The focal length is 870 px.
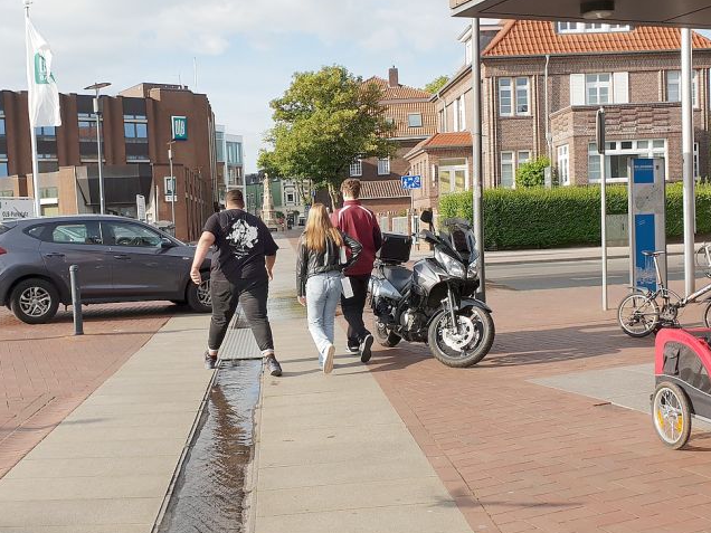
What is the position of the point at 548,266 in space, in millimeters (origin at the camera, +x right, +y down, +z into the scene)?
(5274, 0, 24435)

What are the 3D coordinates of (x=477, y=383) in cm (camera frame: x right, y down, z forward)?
(104, 100, 753)

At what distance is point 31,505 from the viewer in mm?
4502

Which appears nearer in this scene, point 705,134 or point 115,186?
point 705,134

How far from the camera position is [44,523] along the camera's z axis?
4212 mm

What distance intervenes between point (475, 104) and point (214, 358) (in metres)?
7.33

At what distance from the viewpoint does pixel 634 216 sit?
11.8 metres

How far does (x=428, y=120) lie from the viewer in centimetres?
7632

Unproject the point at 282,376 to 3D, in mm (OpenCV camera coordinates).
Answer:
(-688, 1027, 8166)

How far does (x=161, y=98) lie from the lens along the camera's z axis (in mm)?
77138

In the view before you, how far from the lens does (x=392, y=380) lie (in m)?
7.81

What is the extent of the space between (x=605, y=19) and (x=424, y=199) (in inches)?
1593

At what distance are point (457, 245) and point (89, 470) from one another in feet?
14.9

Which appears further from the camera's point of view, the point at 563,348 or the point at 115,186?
the point at 115,186

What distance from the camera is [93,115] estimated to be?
71931mm

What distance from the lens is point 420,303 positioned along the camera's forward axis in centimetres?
866

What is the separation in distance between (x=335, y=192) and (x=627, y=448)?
4773 cm

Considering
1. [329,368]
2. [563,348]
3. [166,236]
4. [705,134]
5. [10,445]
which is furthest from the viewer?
[705,134]

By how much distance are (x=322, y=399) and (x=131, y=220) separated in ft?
25.5

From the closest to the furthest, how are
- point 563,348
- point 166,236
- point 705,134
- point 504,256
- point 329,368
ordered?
point 329,368 < point 563,348 < point 166,236 < point 504,256 < point 705,134

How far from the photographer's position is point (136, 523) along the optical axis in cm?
423

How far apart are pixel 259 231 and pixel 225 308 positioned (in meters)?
0.82

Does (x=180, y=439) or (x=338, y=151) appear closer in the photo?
(x=180, y=439)
